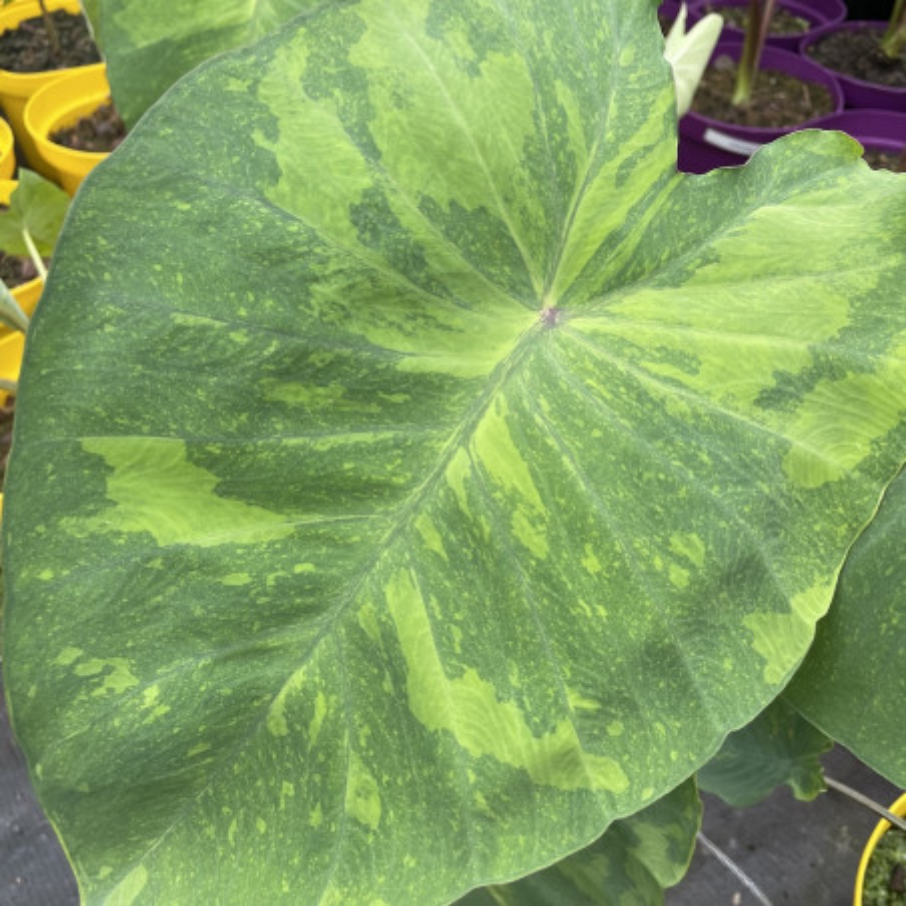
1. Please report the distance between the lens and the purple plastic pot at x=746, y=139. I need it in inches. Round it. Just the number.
63
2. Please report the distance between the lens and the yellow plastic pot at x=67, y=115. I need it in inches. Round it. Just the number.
70
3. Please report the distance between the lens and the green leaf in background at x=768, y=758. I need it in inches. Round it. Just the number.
44
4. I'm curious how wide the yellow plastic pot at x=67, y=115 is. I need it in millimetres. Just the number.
128
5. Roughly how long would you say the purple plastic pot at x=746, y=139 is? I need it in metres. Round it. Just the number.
0.18
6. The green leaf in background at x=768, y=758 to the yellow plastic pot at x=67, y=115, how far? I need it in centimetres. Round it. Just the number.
109
